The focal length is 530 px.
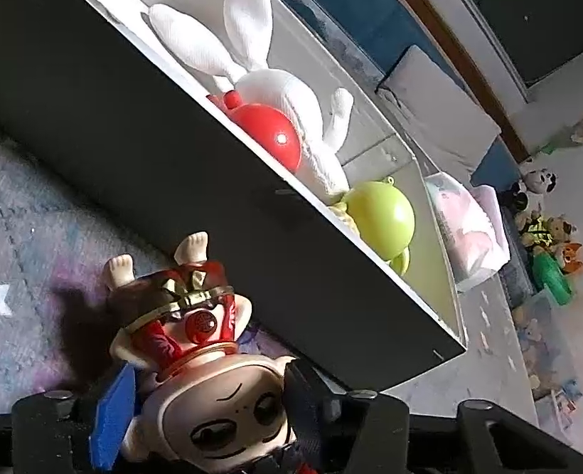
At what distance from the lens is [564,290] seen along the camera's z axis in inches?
85.13

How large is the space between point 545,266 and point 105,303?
7.795 ft

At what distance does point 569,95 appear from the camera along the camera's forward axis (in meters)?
2.79

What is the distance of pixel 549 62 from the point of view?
293.7 centimetres

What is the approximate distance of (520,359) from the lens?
0.73 meters

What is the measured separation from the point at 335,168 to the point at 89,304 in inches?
7.53

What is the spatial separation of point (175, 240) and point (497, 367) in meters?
0.52

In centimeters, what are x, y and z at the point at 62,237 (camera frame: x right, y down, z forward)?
(-8.7, 0.0, 18.8)

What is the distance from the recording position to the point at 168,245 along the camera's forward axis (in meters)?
0.22

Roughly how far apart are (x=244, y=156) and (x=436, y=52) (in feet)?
7.21

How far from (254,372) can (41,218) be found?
10.3 cm

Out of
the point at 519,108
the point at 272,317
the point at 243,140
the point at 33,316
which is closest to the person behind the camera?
the point at 33,316

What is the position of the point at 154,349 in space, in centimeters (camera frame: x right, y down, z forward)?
(-3.9, 3.2, 14.5)

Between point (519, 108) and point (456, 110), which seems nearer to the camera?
point (456, 110)

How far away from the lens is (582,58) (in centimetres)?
283.7

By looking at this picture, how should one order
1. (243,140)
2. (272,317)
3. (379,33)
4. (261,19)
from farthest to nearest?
(379,33) > (261,19) > (272,317) > (243,140)

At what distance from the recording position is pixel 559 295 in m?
2.16

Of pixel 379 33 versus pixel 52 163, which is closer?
pixel 52 163

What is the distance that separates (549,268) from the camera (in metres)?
2.19

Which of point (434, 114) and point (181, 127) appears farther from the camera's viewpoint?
point (434, 114)

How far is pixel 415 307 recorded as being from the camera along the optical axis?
24.6 centimetres

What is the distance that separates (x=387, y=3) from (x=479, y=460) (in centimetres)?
212.3

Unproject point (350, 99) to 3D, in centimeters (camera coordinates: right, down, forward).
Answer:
(4.1, -9.1, 34.2)
